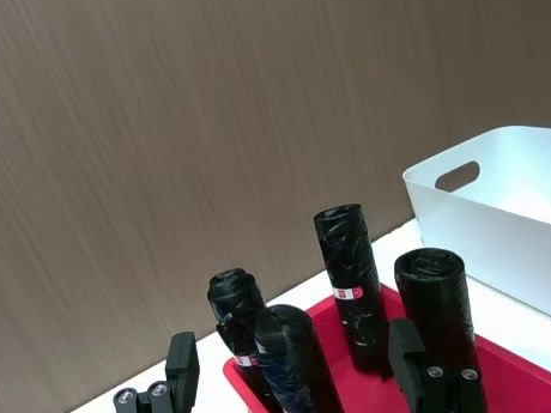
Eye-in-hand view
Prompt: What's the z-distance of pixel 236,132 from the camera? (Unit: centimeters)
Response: 57.1 cm

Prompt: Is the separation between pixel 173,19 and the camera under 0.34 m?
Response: no

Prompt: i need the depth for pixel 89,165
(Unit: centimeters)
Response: 50.3 cm

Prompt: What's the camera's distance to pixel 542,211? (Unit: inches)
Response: 24.9 in

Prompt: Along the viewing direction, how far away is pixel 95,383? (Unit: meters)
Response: 0.559 m

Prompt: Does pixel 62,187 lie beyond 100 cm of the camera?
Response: no

